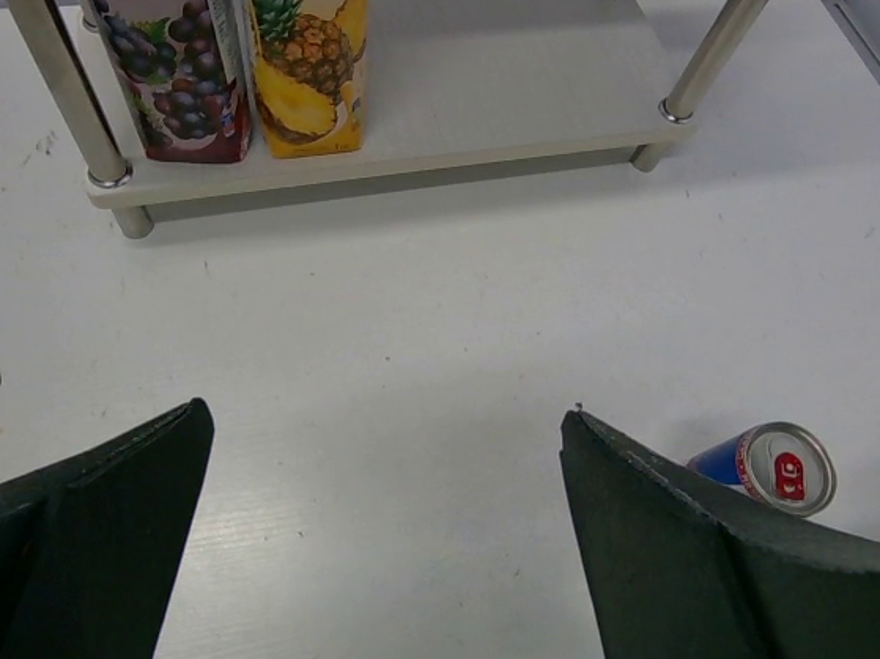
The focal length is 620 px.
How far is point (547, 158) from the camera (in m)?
0.569
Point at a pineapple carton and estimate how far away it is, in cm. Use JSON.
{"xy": [307, 13], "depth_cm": 34.6}
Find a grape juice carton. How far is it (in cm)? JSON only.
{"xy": [164, 18], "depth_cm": 32.9}
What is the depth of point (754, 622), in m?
0.067
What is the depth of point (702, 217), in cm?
56.1
